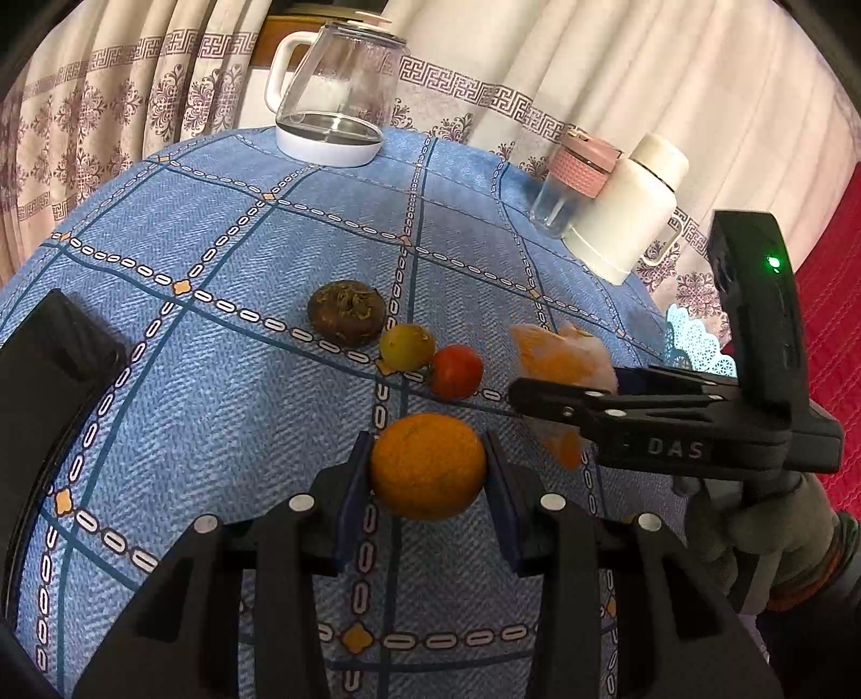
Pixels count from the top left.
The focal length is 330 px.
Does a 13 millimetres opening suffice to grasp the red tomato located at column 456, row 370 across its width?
No.
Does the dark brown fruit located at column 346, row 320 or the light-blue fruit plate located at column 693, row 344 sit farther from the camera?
The light-blue fruit plate.
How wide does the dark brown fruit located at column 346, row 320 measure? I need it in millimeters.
42 millimetres.
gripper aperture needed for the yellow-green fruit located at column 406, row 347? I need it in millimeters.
28 millimetres.
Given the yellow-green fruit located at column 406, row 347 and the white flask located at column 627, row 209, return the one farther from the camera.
The white flask.
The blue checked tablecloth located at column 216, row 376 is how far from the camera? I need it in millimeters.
126 millimetres.
